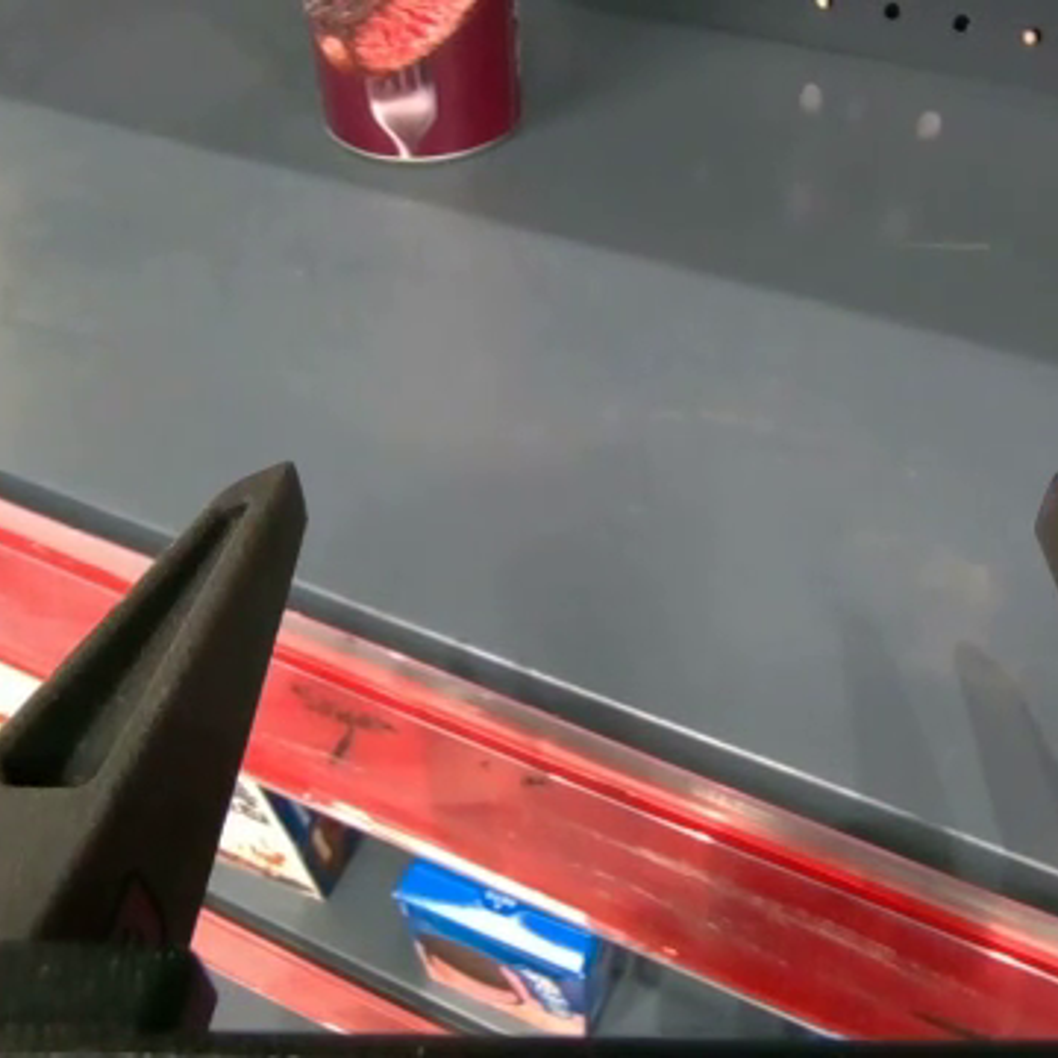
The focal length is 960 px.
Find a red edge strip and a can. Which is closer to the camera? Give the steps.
Red edge strip: pixel (780, 909), depth ≈ 16.7 cm
Can: pixel (415, 57), depth ≈ 27.0 cm
Depths: 16.7 < 27.0
Answer: red edge strip
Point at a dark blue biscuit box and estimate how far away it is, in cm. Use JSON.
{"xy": [501, 950], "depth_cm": 43.4}
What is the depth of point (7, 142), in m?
0.293
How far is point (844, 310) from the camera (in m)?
0.248
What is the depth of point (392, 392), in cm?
22.6
